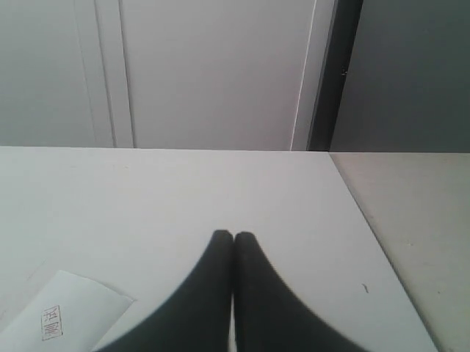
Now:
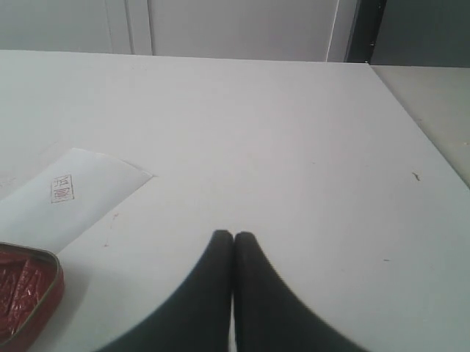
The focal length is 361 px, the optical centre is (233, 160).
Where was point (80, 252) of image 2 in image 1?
out of view
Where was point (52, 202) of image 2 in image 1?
[42, 338]
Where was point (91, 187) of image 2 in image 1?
[77, 320]
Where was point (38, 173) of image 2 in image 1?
[28, 305]
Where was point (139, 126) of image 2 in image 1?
[121, 243]
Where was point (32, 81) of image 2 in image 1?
[20, 191]
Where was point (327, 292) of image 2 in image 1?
out of view
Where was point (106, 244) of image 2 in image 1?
out of view
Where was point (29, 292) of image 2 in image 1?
out of view
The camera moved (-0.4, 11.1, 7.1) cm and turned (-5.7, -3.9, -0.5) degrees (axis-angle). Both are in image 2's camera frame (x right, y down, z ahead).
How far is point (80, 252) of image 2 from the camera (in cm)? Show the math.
Match in image 1: out of view, so can't triangulate
Estimated depth ≈ 31.1 cm
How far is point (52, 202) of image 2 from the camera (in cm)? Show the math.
Match in image 1: (42, 338)
Lens distortion: small
Without the rotation = (42, 338) rotated by (5.7, 3.9, 0.5) degrees = (78, 289)
Shift in y = 289 − 202 = 87 px
Pixels from centre = 289 − 160 = 129 px
Depth = (focal length × move down − pixels from centre × move ahead) / shift = (361 × 11.1 − 129 × 7.1) / 87 = (4007.1 − 915.9) / 87 = 3091.2 / 87 = 35.5 cm
